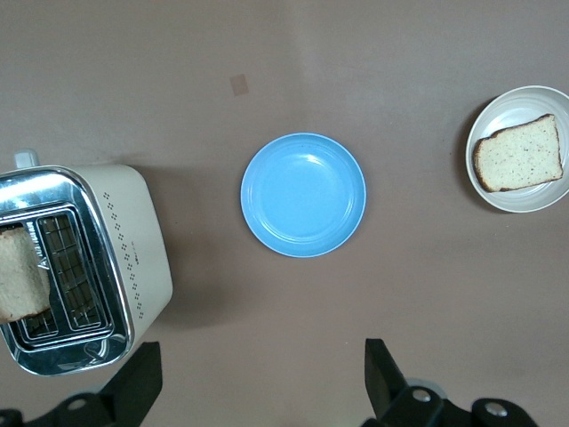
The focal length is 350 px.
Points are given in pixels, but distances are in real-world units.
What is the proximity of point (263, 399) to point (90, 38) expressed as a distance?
0.670m

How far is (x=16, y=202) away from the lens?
37.9cm

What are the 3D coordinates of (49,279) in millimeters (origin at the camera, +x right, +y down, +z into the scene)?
(-277, 73, 398)

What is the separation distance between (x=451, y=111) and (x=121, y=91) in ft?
1.725

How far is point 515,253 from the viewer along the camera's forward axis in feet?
1.955

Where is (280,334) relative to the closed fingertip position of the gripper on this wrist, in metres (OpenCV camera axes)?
(-0.002, 0.146, 0.446)

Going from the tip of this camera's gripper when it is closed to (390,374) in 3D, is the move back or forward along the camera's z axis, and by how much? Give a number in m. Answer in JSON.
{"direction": "back", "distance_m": 0.046}

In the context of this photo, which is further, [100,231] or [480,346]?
[480,346]

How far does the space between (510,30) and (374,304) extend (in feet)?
1.616

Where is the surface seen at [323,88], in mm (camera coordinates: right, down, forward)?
(57, -203, 543)

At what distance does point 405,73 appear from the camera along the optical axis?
1.779 ft

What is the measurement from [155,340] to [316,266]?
1.032ft

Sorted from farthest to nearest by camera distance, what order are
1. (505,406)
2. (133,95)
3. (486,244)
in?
(486,244), (133,95), (505,406)

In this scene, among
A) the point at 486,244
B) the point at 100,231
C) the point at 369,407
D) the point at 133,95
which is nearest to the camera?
the point at 100,231

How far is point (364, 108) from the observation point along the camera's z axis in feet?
1.803

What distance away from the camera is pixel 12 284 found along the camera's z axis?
1.245 ft

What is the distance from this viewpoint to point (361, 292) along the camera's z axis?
0.600 metres

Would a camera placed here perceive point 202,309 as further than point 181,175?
Yes

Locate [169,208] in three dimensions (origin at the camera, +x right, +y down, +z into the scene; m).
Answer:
(-0.195, -0.014, 0.567)

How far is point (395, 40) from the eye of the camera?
1.751ft

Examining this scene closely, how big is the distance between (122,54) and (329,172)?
369 millimetres

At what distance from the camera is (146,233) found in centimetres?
50.0

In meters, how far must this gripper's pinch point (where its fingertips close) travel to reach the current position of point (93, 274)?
0.317

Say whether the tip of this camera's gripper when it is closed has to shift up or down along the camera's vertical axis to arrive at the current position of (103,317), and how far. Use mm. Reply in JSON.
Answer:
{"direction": "down", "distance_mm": 57}

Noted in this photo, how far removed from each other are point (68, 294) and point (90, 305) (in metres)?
0.028

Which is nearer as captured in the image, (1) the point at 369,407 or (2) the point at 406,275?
(2) the point at 406,275

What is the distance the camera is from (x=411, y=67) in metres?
0.541
